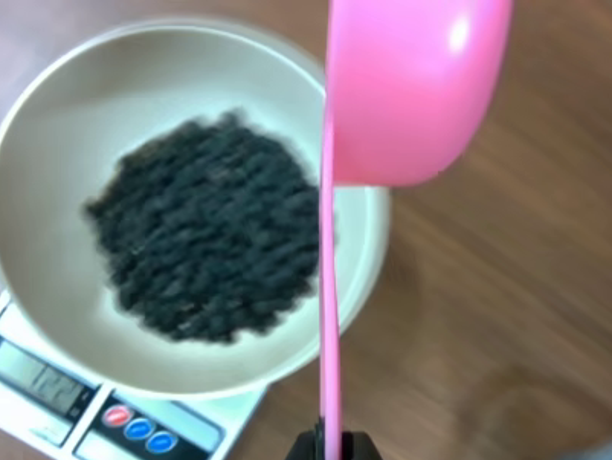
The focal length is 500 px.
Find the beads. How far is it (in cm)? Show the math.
Position in the image: (211, 222)
Opposite edges: (175, 129), (247, 330)
Size in the image = sqrt((247 - 175)^2 + (330 - 129)^2) = 214 px
Actual size ≈ 11.5 cm
Depth = focal length * actual size / size in the image = 500 * 11.5 / 214 = 26.9 cm
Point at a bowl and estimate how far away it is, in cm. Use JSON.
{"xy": [20, 153], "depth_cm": 21.3}
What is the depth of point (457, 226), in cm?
34.4
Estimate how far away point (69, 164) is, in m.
0.244
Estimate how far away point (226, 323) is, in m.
0.263
